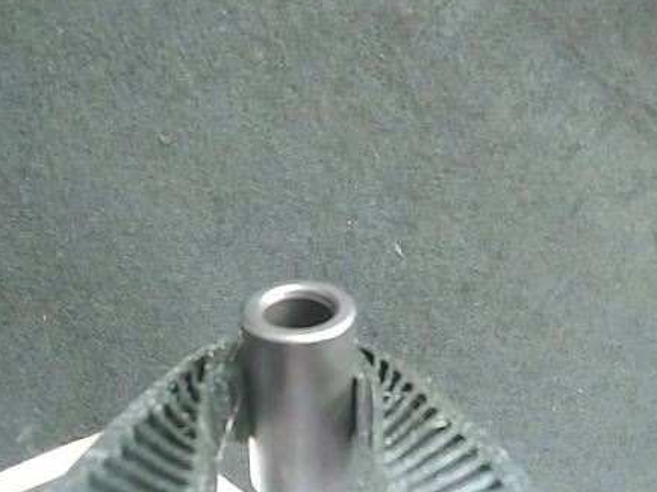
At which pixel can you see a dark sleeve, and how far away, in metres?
(300,418), 0.119 metres

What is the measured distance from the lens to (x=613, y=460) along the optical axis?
0.876 feet

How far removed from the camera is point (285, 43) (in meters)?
0.244

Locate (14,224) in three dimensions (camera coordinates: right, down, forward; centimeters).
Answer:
(-10.2, -0.7, 22.6)

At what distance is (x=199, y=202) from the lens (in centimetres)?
23.8

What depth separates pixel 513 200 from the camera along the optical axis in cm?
26.0

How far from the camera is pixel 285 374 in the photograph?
0.115 meters

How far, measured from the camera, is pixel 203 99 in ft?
0.782

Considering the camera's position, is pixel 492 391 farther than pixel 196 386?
Yes

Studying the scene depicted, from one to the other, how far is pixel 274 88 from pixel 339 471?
0.153 metres

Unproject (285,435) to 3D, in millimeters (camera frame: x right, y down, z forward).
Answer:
(-8, 34, 121)

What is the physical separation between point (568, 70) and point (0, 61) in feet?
0.665

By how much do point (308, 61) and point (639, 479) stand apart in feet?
0.683

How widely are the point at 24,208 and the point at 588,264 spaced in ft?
0.673

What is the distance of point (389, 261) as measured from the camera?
251 millimetres

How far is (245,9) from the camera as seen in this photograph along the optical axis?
24.1cm

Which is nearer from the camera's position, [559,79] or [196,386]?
[196,386]
